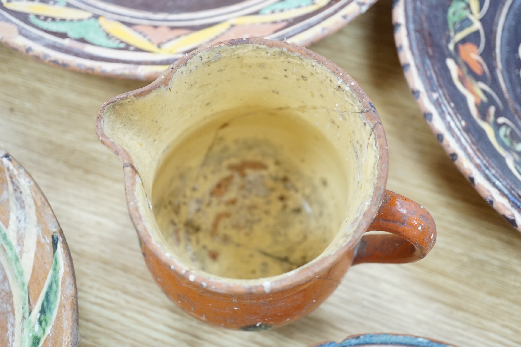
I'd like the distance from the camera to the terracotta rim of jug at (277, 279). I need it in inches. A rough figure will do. 11in
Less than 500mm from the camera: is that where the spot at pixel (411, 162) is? yes
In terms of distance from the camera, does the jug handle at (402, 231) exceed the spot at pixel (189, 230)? no
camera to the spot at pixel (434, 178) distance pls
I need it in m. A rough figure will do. 0.40m
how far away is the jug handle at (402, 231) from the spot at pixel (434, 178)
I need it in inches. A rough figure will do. 4in
